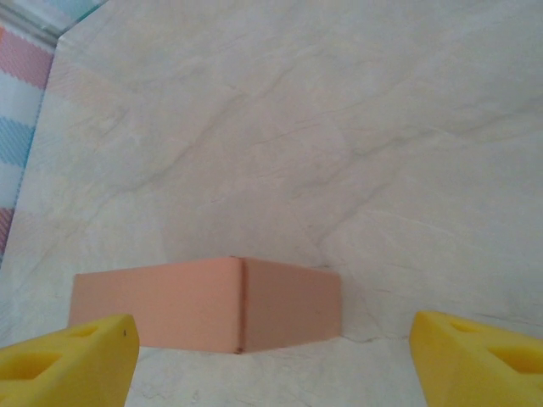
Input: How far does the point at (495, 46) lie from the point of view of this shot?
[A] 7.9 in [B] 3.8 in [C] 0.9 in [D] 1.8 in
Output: A
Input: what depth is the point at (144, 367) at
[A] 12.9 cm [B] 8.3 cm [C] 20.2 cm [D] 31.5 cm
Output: D
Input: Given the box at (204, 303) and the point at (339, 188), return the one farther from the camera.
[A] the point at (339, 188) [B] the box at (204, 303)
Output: A
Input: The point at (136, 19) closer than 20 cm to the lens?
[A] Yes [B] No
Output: B
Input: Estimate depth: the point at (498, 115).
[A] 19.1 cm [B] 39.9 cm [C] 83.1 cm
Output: A
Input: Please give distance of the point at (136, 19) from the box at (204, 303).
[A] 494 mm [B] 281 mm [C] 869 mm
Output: A
